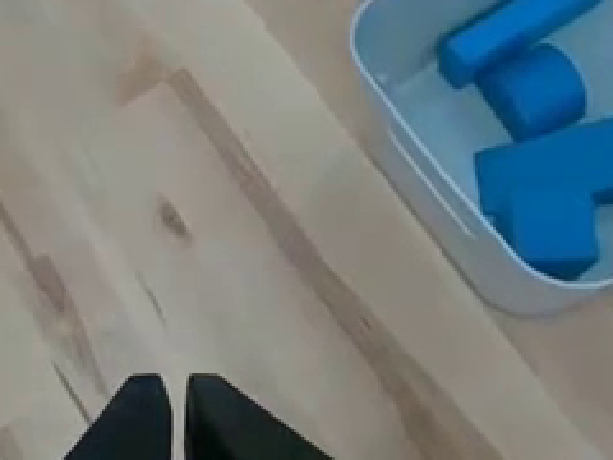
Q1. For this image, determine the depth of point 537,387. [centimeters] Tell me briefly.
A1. Looking through the camera, point 537,387 is about 37.2 cm away.

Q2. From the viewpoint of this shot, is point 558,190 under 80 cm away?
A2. Yes

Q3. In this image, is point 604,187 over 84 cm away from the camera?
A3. No

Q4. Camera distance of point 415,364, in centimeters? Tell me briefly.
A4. Point 415,364 has a depth from the camera of 37.5 cm.

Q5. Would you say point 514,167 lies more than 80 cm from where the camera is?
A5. No

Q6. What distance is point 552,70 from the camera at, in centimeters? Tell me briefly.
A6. From the lens, point 552,70 is about 39.6 cm away.

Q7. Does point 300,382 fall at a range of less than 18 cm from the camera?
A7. No

